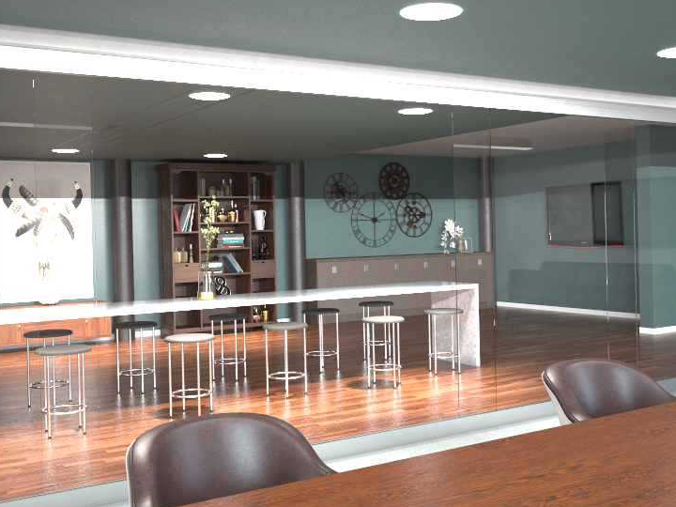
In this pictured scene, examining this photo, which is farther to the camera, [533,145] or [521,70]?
[533,145]

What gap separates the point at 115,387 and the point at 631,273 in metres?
3.96

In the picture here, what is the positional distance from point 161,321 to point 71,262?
6296 millimetres

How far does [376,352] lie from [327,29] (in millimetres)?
4872

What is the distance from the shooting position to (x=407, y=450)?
4.44 metres

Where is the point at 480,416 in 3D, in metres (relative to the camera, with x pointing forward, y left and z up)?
(4.82, -0.83, -0.94)

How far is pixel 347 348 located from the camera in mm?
8313

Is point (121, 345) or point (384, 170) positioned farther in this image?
point (384, 170)

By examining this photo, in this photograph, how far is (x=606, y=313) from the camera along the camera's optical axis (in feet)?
17.7

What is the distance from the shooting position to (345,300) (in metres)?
10.7

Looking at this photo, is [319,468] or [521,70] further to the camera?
[521,70]

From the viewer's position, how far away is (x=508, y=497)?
1.44m

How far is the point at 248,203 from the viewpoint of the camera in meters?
9.94

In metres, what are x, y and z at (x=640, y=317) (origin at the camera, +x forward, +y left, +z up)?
(5.57, -2.05, -0.44)

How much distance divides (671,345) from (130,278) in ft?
19.7

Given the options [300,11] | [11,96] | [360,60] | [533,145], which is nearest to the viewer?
[300,11]

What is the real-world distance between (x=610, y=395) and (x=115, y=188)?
25.4ft

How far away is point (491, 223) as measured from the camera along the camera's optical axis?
4.89 metres

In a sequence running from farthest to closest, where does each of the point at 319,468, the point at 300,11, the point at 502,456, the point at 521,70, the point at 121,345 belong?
the point at 121,345 > the point at 521,70 > the point at 300,11 > the point at 319,468 > the point at 502,456

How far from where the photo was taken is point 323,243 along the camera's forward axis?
1104 cm

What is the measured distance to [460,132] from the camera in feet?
15.6

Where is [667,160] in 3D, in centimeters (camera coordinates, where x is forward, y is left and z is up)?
(570, -230, 65)

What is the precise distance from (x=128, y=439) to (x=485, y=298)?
2.23 meters
